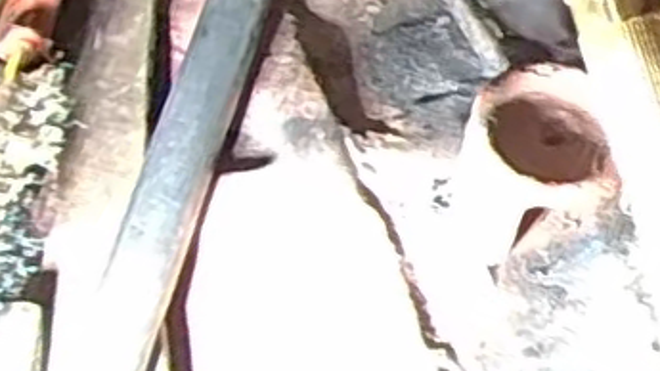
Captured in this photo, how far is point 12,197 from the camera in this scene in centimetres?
40.5

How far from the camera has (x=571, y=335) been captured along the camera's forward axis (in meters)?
0.377

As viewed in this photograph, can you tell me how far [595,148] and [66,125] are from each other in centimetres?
20.6

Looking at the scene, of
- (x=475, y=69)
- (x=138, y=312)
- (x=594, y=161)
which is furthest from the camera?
(x=475, y=69)

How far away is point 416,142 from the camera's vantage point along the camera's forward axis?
418 mm

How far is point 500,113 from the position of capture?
14.26 inches

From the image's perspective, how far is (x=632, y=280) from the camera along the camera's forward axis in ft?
1.251

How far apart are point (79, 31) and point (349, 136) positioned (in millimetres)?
135

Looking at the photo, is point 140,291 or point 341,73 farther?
point 341,73

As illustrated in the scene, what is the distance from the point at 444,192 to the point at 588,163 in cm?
6.6

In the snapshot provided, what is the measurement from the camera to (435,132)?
1.375 feet

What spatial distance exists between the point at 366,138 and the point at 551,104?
0.082m

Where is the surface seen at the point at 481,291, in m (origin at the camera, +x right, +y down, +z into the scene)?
(0.054, 0.038, 0.384)

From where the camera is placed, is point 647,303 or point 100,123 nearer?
point 647,303

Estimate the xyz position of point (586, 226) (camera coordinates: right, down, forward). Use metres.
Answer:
(0.094, 0.015, 0.392)

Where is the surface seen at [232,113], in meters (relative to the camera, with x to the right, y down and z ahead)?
(-0.039, -0.029, 0.438)

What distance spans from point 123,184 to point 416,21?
0.467 ft

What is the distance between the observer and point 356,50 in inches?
18.26

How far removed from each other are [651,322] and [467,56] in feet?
0.443

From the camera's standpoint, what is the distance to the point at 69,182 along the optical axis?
44.6cm

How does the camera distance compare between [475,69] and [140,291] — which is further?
[475,69]

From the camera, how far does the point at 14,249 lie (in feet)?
1.315

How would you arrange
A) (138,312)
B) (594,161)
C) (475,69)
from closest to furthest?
(594,161) → (138,312) → (475,69)
